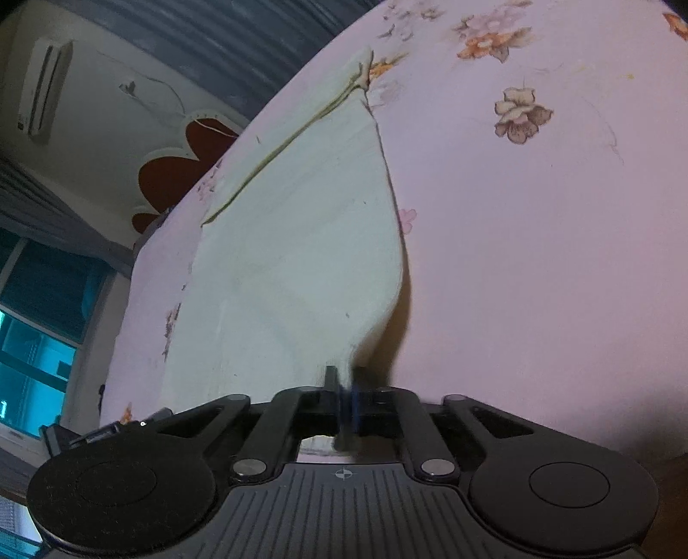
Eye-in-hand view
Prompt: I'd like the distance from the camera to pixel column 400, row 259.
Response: 18.7 centimetres

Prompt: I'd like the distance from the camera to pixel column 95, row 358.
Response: 183.6 centimetres

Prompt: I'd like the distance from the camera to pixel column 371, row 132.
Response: 28.0 centimetres

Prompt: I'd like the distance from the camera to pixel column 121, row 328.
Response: 88.4 centimetres

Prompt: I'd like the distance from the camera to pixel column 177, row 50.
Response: 123.7 centimetres

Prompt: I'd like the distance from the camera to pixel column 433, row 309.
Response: 16.0 centimetres

